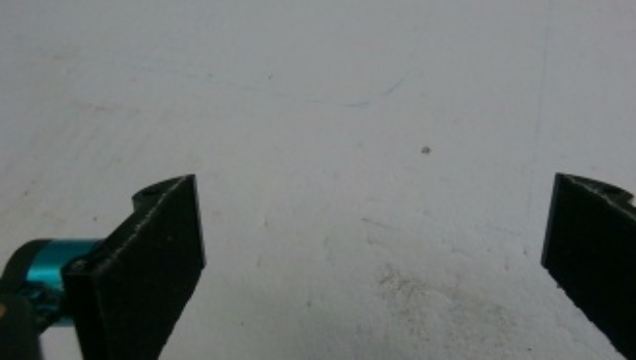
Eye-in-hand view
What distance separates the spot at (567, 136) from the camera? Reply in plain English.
Depth: 19.6 cm.

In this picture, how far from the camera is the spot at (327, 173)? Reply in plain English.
19.9 cm or so.

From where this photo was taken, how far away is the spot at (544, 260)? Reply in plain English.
Looks like 9.8 cm.

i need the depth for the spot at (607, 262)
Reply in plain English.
Roughly 7.8 cm.

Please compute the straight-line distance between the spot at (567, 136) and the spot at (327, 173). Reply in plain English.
roughly 11.6 cm

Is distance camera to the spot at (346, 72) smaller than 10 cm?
No.

